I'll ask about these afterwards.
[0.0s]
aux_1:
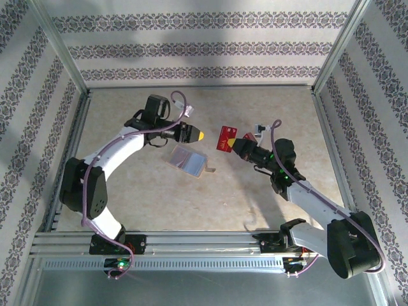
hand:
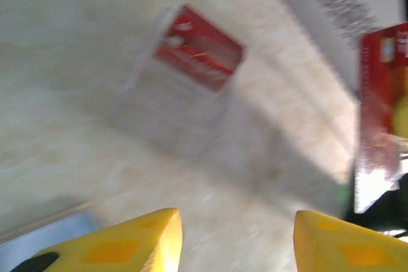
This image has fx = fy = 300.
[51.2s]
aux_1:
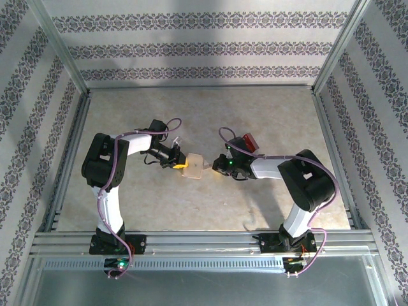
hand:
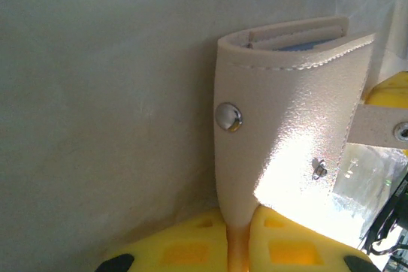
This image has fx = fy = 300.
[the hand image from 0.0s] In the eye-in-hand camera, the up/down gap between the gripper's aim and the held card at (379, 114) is 1.2 centimeters up.
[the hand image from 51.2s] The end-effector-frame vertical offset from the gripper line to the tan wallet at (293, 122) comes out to 3.8 centimeters up.
